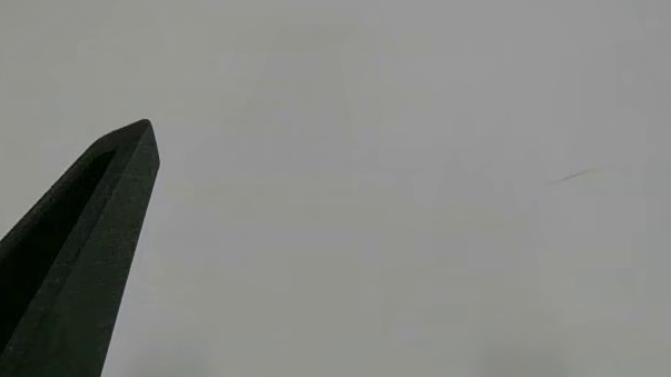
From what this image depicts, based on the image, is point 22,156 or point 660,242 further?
point 22,156

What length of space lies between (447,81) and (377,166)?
69mm

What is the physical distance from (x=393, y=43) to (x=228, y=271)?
6.42 inches

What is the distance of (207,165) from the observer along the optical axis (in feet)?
0.992

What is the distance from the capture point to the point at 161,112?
0.330m

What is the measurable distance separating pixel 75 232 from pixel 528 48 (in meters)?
0.298

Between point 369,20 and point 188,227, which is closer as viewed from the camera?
point 188,227

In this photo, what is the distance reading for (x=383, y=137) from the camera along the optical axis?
1.021ft

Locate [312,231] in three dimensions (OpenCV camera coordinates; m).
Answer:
(-0.008, 0.016, 0.272)

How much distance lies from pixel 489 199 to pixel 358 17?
15.0 centimetres

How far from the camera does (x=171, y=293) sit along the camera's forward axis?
254mm

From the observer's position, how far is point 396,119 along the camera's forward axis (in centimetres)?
32.0

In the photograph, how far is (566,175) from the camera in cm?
28.9

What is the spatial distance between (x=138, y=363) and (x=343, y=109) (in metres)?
0.147

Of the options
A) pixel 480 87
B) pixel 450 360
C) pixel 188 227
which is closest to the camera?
pixel 450 360

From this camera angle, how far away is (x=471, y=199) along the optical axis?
28.2 cm

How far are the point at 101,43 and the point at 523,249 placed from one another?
241 millimetres

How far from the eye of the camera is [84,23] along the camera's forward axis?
1.280 ft

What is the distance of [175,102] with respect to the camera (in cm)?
33.6

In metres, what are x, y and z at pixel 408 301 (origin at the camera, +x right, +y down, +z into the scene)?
(0.025, 0.039, 0.247)

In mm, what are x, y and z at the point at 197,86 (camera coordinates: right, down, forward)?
(-65, -49, 344)

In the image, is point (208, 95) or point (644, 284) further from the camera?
point (208, 95)

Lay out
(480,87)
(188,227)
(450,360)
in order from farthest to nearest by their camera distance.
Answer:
1. (480,87)
2. (188,227)
3. (450,360)
